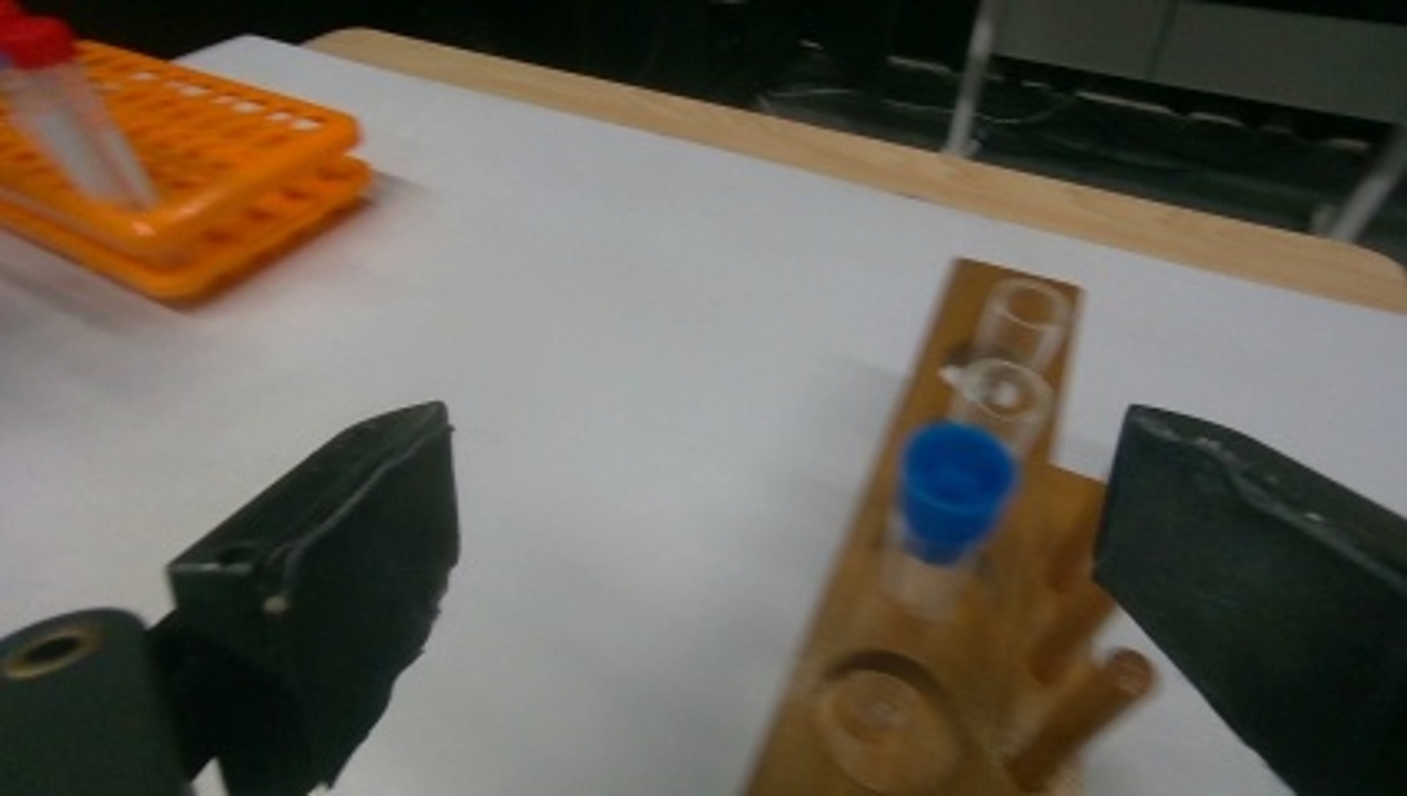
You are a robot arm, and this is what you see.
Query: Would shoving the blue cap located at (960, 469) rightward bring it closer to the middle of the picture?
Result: no
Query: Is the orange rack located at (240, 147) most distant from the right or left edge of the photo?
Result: right
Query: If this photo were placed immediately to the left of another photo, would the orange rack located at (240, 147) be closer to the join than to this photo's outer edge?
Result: no
